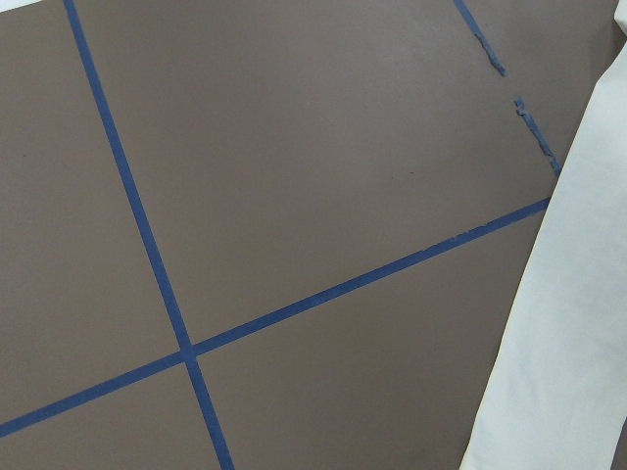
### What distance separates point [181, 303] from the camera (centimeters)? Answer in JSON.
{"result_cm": 40.0}

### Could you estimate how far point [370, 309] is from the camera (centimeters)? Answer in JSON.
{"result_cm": 41.1}

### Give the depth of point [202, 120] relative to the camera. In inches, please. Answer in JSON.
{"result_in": 17.6}

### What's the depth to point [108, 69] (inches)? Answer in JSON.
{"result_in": 17.9}

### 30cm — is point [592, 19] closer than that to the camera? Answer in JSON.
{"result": false}

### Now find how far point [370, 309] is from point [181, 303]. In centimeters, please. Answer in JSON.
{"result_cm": 16.8}

